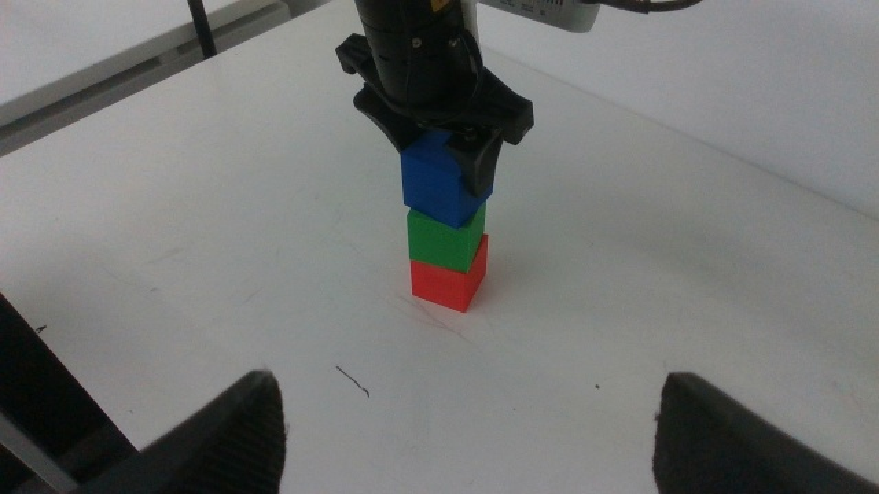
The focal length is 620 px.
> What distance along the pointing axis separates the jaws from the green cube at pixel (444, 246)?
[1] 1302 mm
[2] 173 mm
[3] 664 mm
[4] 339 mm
[4] 339 mm
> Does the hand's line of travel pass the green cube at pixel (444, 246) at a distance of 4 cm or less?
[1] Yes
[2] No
[2] No
